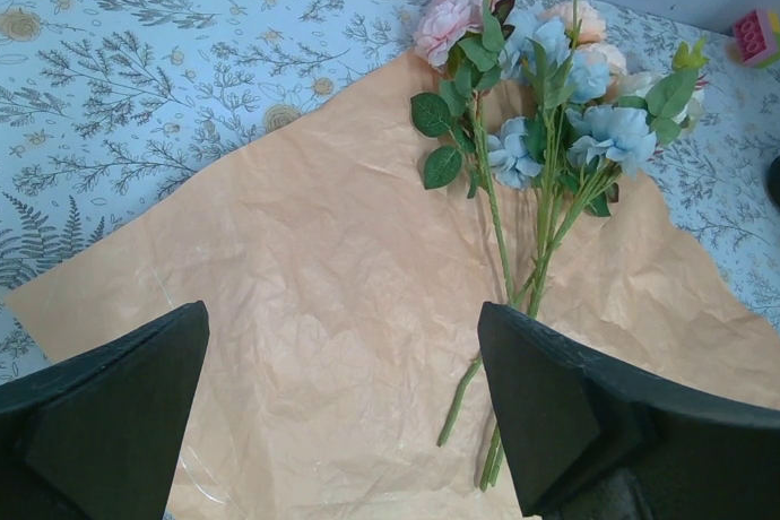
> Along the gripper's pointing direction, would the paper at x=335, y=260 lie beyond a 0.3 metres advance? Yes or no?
No
